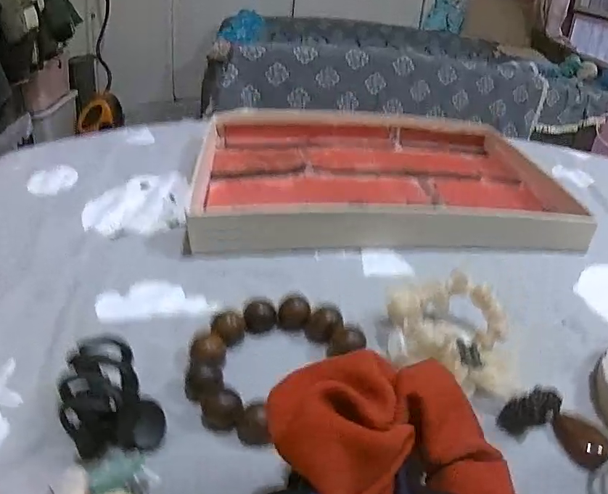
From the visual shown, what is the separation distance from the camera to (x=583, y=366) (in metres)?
0.226

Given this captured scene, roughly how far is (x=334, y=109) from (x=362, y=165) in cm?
124.7

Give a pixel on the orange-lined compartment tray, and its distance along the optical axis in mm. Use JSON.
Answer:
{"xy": [389, 229], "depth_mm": 315}

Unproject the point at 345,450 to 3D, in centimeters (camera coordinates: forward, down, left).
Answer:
(9.5, 4.7, -0.9)

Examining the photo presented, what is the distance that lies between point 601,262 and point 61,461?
1.375 ft

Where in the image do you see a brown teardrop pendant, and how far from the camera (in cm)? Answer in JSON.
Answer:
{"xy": [581, 443], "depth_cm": 17.2}

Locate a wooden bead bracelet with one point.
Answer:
(240, 363)

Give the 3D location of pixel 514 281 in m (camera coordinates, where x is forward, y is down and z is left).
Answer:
(0.299, 0.021, -0.152)

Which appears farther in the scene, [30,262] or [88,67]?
[88,67]

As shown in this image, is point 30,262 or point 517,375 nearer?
point 517,375

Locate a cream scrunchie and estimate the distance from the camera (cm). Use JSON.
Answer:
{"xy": [450, 320], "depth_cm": 26.1}

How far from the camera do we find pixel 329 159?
0.463 m

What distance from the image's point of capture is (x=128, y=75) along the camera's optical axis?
322.5 cm

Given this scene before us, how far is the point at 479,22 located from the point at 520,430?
3928 millimetres

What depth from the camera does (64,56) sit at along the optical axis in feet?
8.092

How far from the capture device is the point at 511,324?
25.7cm

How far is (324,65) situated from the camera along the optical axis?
1.525 m

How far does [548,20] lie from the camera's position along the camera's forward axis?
2872mm

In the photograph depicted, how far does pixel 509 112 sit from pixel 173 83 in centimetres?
261.4

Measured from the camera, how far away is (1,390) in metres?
0.201

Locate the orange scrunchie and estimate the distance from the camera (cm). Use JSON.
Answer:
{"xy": [378, 421], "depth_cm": 10.2}

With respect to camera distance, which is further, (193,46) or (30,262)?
(193,46)
